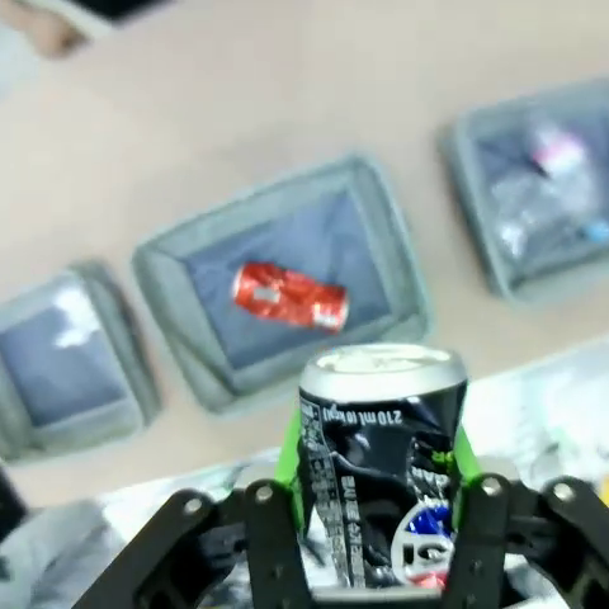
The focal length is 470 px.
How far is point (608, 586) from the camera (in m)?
0.073
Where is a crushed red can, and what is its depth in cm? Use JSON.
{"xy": [274, 292], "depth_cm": 50.4}
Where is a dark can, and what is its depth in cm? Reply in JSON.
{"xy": [382, 405], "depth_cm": 11.3}
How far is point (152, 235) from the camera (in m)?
0.443
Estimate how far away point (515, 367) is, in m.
0.587
